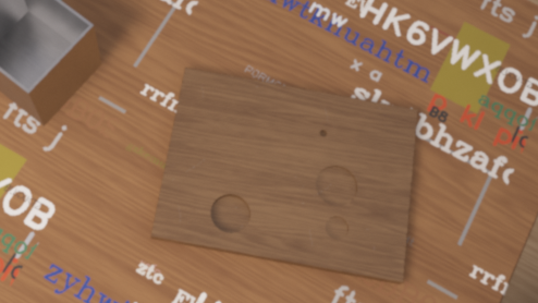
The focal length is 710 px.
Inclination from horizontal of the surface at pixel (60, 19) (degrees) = 90 deg
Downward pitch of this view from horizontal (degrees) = 70 deg
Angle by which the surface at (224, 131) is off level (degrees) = 0 deg
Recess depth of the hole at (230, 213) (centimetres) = 0.8 centimetres
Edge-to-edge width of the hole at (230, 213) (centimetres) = 3.3 centimetres
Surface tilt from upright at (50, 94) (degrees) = 0 deg
